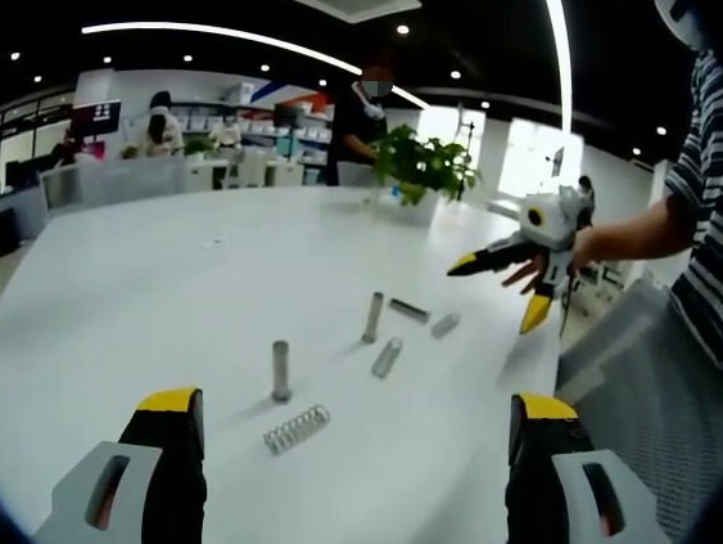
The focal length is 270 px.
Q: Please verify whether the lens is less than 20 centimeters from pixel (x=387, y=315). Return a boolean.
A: False
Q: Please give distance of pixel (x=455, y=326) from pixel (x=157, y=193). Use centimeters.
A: 114.7 centimeters.
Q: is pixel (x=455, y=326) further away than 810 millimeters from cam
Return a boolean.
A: False
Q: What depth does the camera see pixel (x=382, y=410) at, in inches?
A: 8.2 inches.
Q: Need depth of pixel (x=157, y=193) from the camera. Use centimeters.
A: 84.5 centimeters.
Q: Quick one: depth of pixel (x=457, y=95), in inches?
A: 163.0 inches.
